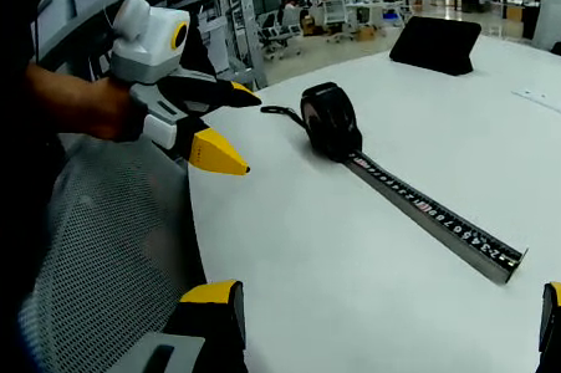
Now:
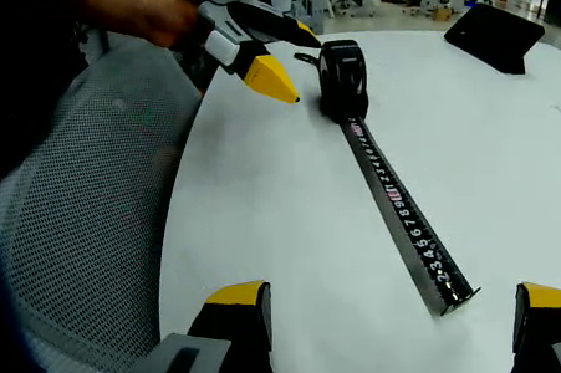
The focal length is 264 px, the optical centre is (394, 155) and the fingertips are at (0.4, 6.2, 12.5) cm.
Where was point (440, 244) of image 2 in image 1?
[481, 230]
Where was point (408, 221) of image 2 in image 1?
[447, 223]
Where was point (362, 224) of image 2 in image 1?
[405, 241]
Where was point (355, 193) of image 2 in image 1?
[387, 218]
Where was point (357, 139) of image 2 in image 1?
[366, 171]
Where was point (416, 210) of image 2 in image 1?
[448, 212]
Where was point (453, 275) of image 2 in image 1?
[502, 249]
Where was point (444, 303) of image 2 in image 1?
[507, 272]
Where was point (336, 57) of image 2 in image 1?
[324, 102]
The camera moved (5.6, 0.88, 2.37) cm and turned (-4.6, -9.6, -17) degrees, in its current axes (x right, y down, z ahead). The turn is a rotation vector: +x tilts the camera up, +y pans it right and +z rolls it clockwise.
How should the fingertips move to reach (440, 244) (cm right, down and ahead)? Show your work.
Same point in image 1: (481, 230)
Lens distortion: small
With the camera's turn undone = (481, 230) rotated by (4.6, 9.6, 17) degrees = (505, 241)
Disparity in x = 505 − 440 = 65 px
Pixels from centre = 505 − 394 = 111 px
Depth = (focal length × move right − pixels from centre × move ahead) ÷ disparity = (264 × 5.6 − 111 × 2.37) ÷ 65 = (1478.4 − 263.07) ÷ 65 = 1215.33 ÷ 65 = 18.7 cm
Right of the camera ≈ 3.5 cm
Down from the camera ≈ 6.6 cm
From the fingertips = (right, down, depth) − fingertips = (3.5, 6.6, 18.7) − (0.4, 6.2, 12.5) = (3.1, 0.4, 6.2) cm
If I closed now, would that point be between the fingertips? no
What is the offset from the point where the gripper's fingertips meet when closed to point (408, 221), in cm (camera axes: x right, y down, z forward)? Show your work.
Same point in image 1: (447, 223)
Lens distortion: small
With the camera's turn undone = (447, 223) rotated by (4.6, 9.6, 17) degrees = (473, 223)
Disparity in x = 473 − 408 = 65 px
Pixels from centre = 473 − 394 = 79 px
Depth = (focal length × move right − pixels from centre × move ahead) ÷ disparity = (264 × 5.6 − 79 × 2.37) ÷ 65 = (1478.4 − 187.23) ÷ 65 = 1291.17 ÷ 65 = 19.9 cm
Right of the camera ≈ 1.1 cm
Down from the camera ≈ 5.1 cm
From the fingertips = (right, down, depth) − fingertips = (1.1, 5.1, 19.9) − (0.4, 6.2, 12.5) = (0.7, -1.1, 7.4) cm
If I closed now, would that point be between the fingertips? no
